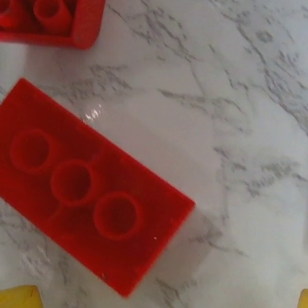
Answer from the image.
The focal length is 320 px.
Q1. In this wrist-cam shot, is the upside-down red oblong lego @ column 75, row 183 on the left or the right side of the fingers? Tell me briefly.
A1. Left, judging by the image.

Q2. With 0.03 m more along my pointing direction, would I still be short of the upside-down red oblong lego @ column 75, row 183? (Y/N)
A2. N

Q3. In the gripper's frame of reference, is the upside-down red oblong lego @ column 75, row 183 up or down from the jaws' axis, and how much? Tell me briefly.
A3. 0.033 m up.

